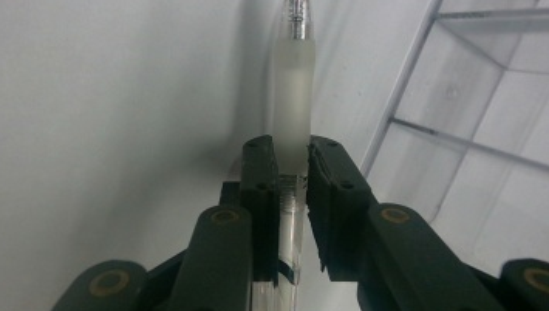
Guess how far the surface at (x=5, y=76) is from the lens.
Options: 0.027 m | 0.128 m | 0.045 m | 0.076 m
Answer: 0.076 m
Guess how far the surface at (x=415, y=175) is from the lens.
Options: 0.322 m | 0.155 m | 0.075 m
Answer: 0.155 m
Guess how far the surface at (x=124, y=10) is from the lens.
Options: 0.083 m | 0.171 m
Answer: 0.083 m
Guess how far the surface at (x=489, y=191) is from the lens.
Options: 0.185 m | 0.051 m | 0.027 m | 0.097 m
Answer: 0.185 m
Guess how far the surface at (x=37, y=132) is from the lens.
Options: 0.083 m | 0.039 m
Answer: 0.083 m
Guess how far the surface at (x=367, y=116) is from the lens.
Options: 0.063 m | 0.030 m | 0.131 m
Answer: 0.131 m
